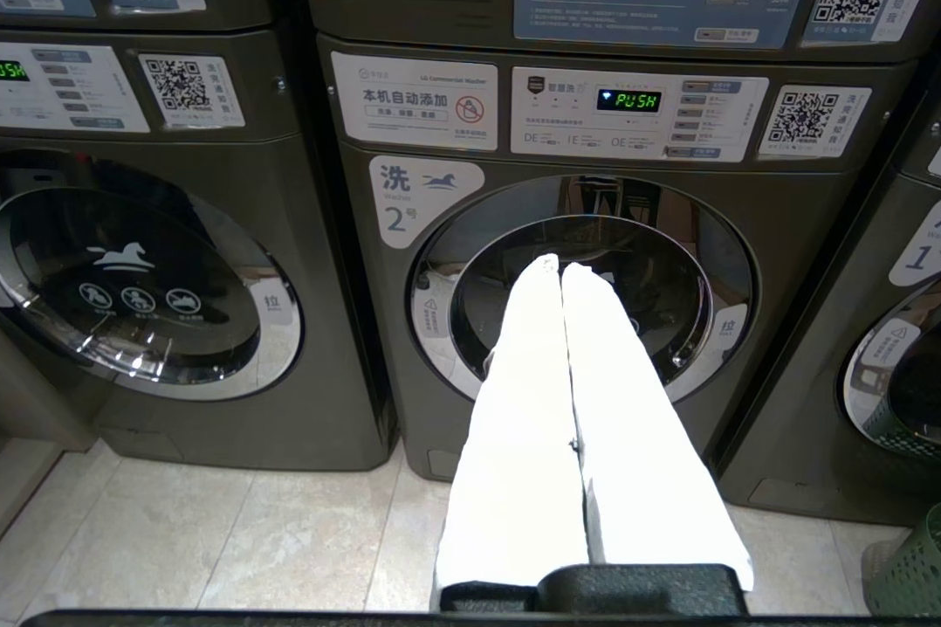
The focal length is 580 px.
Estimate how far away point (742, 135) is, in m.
0.663
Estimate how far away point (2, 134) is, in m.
0.716
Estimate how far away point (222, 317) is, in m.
0.972
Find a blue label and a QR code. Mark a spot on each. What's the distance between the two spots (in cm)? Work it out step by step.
Blue label: at (563, 25), depth ≈ 57.9 cm
QR code: at (175, 73), depth ≈ 65.8 cm
Gap across the image ≈ 43.8 cm
Depth gap = 65.8 - 57.9 = 7.9 cm
Distance = sqrt(gap across the image^2 + depth gap^2) = sqrt(43.8^2 + 7.9^2) = 44.5 cm
